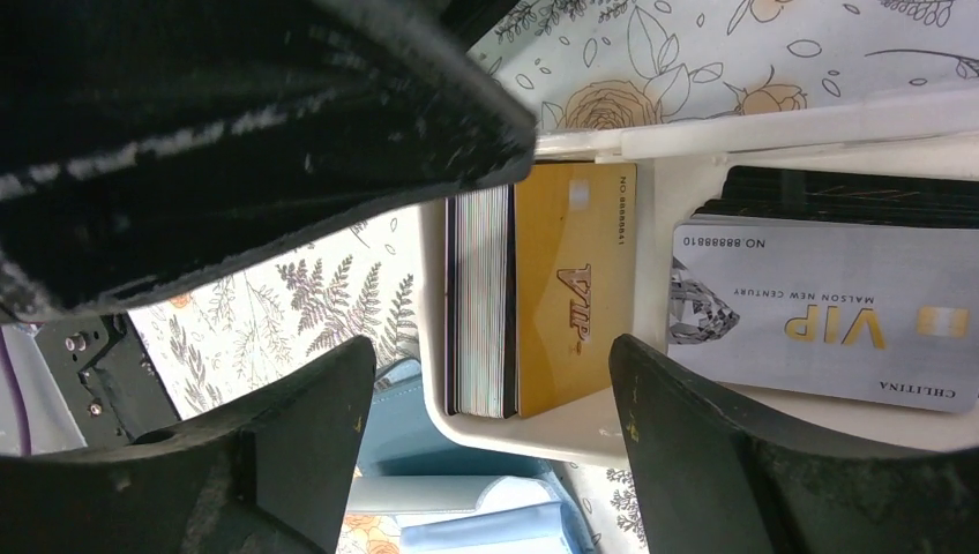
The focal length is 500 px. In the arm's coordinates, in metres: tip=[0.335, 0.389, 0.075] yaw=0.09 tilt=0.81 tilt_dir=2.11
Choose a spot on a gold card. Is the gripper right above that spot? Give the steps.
Gold card: pixel (576, 196)
Going straight down, the gripper lands at: (508, 333)
Offset right in the image ≈ 0.015 m
Offset up in the image ≈ 0.044 m
Image right, in the arm's axes = (cos(yaw), sin(yaw)) = (cos(0.09), sin(0.09)) = (0.996, 0.090)
Image up, in the arm's axes = (-sin(yaw), cos(yaw)) = (-0.090, 0.996)
Move = offset right × image right + offset up × image up = 0.015 × (0.996, 0.090) + 0.044 × (-0.090, 0.996) = (0.011, 0.045) m
Goal = tip + move = (0.335, 0.389) + (0.011, 0.045) = (0.346, 0.434) m
Distance to move = √(0.011² + 0.045²) = 0.046 m
Lined up (within 0.02 m)? 0.046 ≥ 0.02, so no
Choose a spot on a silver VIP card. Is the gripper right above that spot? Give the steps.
Silver VIP card: pixel (827, 311)
Going straight down, the gripper lands at: (508, 333)
Offset right in the image ≈ 0.092 m
Offset up in the image ≈ 0.008 m
Image right, in the arm's axes = (cos(yaw), sin(yaw)) = (cos(0.09), sin(0.09)) = (0.996, 0.090)
Image up, in the arm's axes = (-sin(yaw), cos(yaw)) = (-0.090, 0.996)
Move = offset right × image right + offset up × image up = 0.092 × (0.996, 0.090) + 0.008 × (-0.090, 0.996) = (0.091, 0.016) m
Goal = tip + move = (0.335, 0.389) + (0.091, 0.016) = (0.426, 0.405) m
Distance to move = √(0.091² + 0.016²) = 0.092 m
Lined up (within 0.02 m)? 0.092 ≥ 0.02, so no
